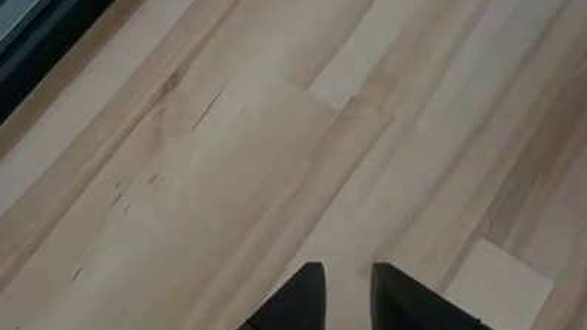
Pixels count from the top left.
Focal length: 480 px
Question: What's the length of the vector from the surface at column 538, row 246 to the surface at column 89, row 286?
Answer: My estimate is 22 centimetres.

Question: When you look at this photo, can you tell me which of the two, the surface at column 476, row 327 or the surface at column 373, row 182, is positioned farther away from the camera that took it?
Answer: The surface at column 373, row 182 is further away.

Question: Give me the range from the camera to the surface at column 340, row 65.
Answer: Somewhere near 27 centimetres.

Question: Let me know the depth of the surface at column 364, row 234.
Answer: Approximately 23 centimetres.

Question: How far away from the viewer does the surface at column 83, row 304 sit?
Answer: 23 centimetres from the camera.

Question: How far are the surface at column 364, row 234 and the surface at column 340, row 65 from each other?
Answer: ~9 centimetres

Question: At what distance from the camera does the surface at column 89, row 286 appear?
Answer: Around 23 centimetres.

